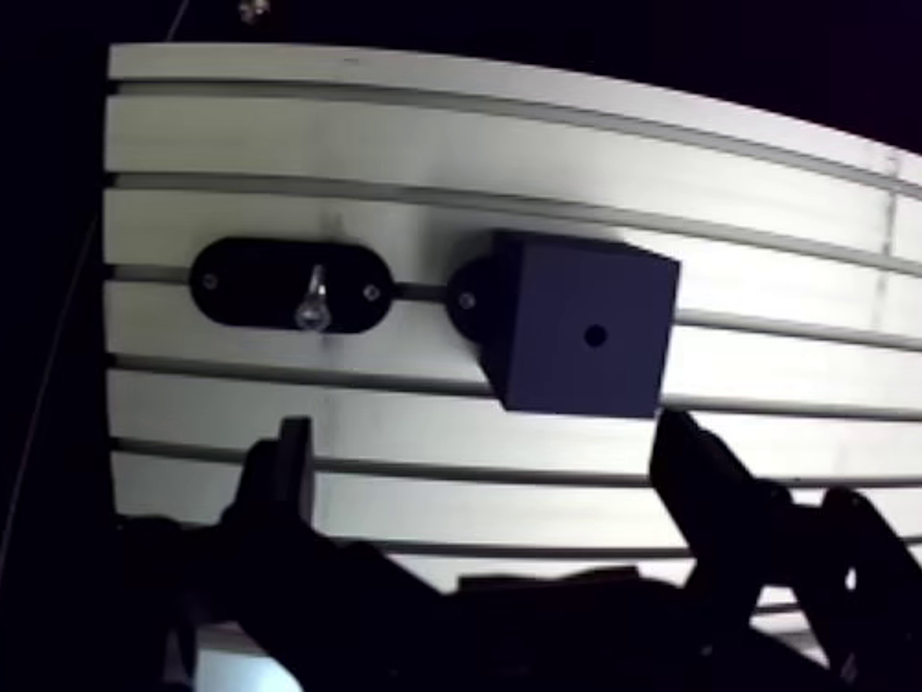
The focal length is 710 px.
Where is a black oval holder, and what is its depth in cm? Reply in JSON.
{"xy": [253, 286], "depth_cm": 35.0}
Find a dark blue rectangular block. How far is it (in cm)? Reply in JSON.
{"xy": [578, 328], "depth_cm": 29.8}
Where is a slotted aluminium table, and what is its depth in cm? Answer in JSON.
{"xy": [505, 113], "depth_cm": 34.9}
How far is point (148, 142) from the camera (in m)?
0.348
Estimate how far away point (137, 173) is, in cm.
35.7
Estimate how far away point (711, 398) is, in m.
0.383
